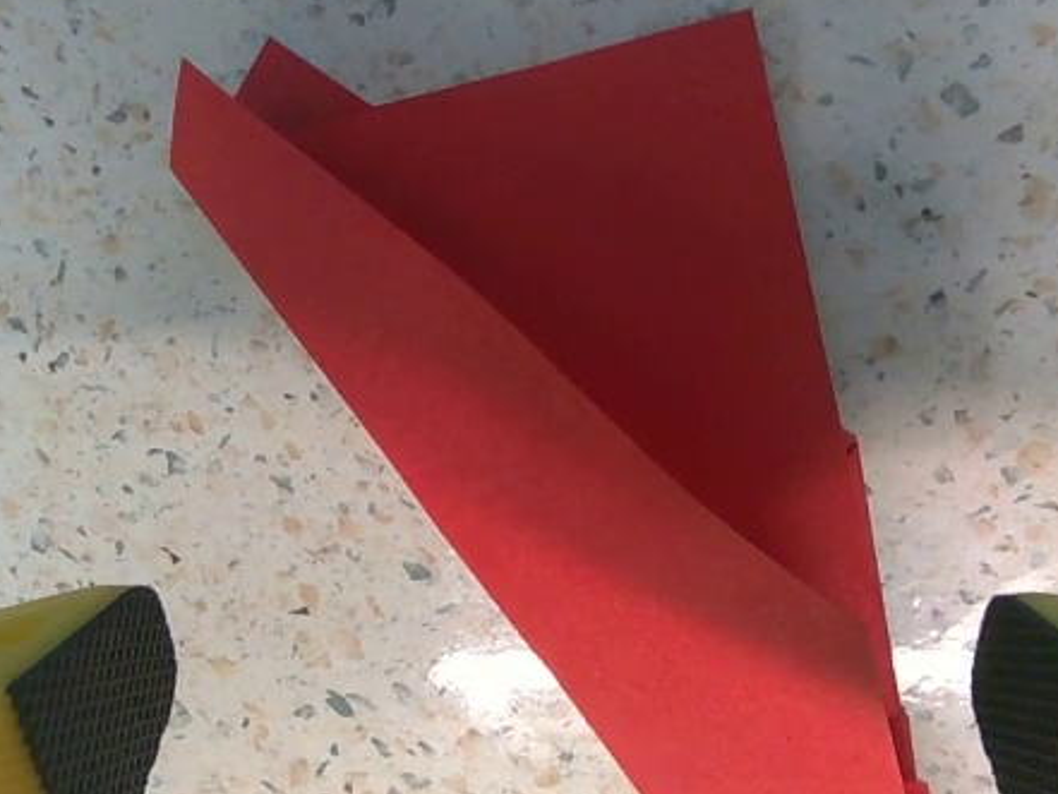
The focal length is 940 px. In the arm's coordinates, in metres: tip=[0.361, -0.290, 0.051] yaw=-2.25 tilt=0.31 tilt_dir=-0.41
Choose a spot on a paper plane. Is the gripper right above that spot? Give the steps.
Paper plane: pixel (617, 370)
Where the gripper would land: (589, 522)
Gap right in the image ≈ 0.003 m
Gap up in the image ≈ 0.018 m
Image right, in the arm's axes = (cos(yaw), sin(yaw)) = (cos(-2.25), sin(-2.25)) = (-0.628, -0.778)
Image up, in the arm's axes = (-sin(yaw), cos(yaw)) = (0.778, -0.628)
Move = gap right × image right + gap up × image up = 0.003 × (-0.628, -0.778) + 0.018 × (0.778, -0.628) = (0.012, -0.014) m
New position = tip + move = (0.361, -0.290) + (0.012, -0.014) = (0.373, -0.304) m
Distance to move = √(0.012² + (-0.014)²) = 0.018 m
Lined up (within 0.02 m)? 0.018 < 0.02, so yes
